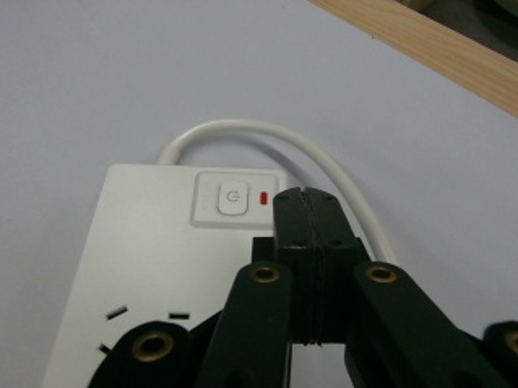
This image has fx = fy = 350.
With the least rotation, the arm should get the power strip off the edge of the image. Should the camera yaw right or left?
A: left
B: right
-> B
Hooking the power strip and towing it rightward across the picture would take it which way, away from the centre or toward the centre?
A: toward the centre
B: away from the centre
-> A
